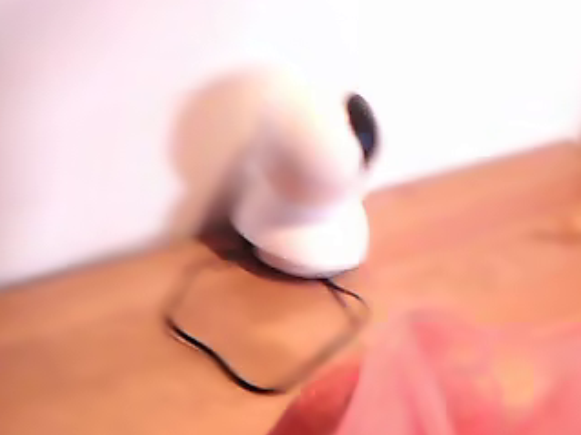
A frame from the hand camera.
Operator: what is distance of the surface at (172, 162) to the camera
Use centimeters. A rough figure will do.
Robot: About 53 cm from the camera.
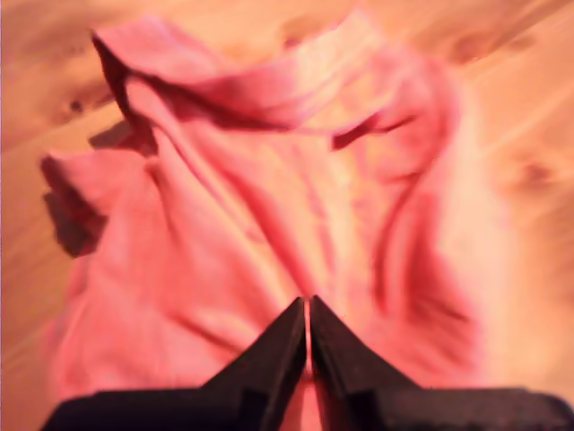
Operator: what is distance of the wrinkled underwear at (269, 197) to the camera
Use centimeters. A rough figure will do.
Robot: About 20 cm from the camera.
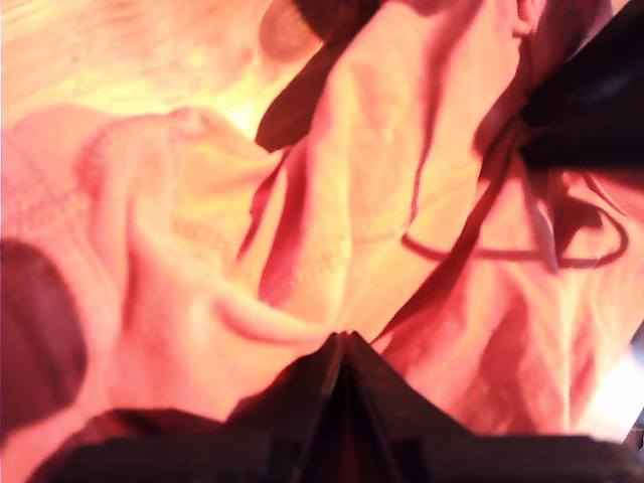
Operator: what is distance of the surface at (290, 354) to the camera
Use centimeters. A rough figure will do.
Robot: About 11 cm from the camera.
